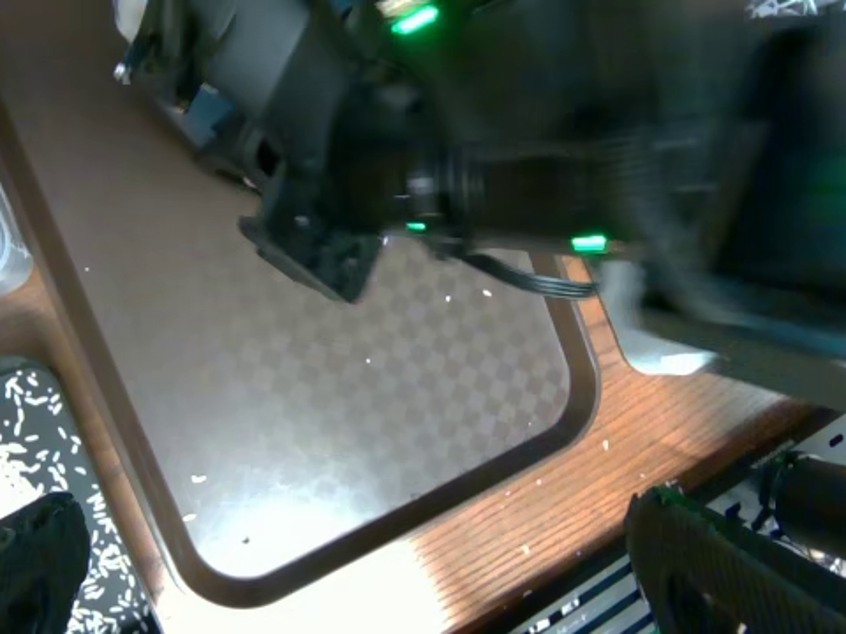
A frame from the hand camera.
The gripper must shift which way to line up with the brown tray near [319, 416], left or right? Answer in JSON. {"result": "left"}
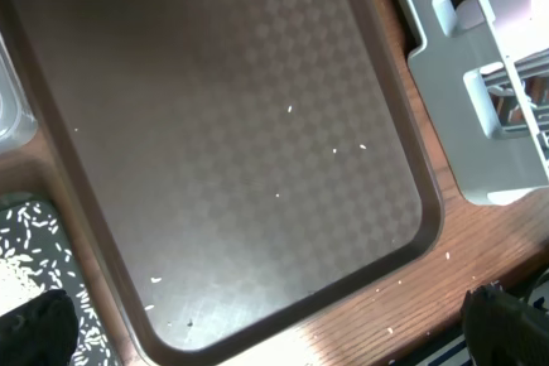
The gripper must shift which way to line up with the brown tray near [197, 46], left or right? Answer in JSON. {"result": "left"}
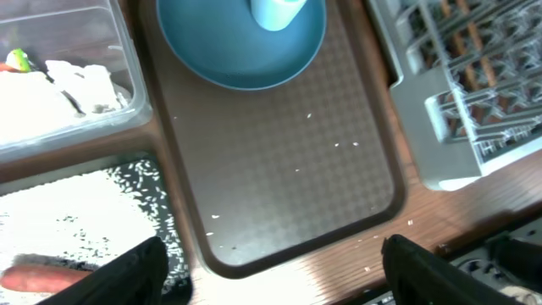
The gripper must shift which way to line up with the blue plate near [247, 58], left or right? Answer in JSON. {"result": "left"}
